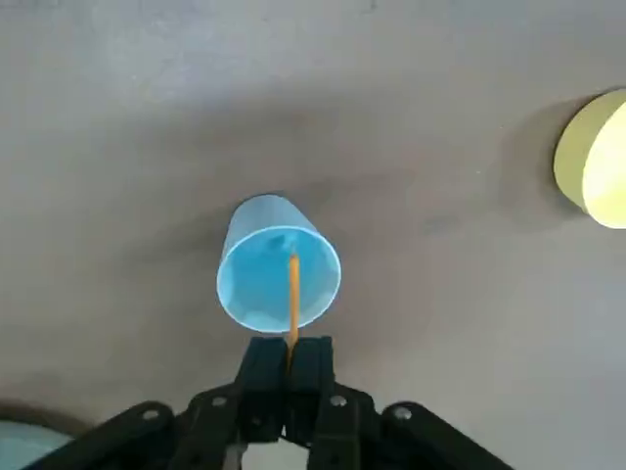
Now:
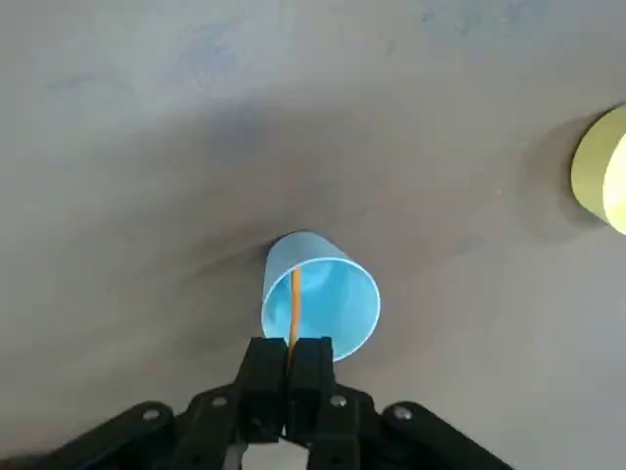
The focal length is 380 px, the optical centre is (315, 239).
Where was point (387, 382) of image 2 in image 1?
[351, 363]
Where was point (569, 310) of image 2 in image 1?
[543, 304]
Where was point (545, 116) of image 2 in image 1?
[531, 97]
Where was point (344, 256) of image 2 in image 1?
[308, 225]
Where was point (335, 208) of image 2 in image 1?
[303, 176]
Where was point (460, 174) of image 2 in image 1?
[437, 152]
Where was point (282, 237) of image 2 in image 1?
[246, 203]
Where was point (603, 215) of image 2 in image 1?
[581, 206]
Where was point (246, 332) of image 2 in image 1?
[206, 300]
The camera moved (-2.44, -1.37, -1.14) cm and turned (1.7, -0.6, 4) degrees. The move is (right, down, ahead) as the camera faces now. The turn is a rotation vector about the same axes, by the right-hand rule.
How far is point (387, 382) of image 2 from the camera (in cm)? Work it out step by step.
Match in image 1: (351, 363)
Lens distortion: small
Without the rotation = (351, 363) rotated by (-1.7, 0.6, -4) degrees = (364, 373)
Disparity in x = 364 − 387 = -23 px
Pixels from centre = 364 − 315 = 49 px
Depth = (focal length × move right − pixels from centre × move ahead) / disparity = (380 × (-2.44) − 49 × (-1.14)) / (-23) = (-927.2 − (-55.86)) / (-23) = -871.34 / (-23) = 37.9 cm
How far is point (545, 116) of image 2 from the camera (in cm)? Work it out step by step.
Match in image 1: (531, 97)
Lens distortion: small
Without the rotation = (531, 97) rotated by (-1.7, 0.6, -4) degrees = (524, 94)
Disparity in y = 94 − 116 = -22 px
Pixels from centre = 94 − 239 = -145 px
Depth = (focal length × move down − pixels from centre × move ahead) / disparity = (380 × (-1.37) − (-145) × (-1.14)) / (-22) = (-520.6 − 165.3) / (-22) = -685.9 / (-22) = 31.2 cm
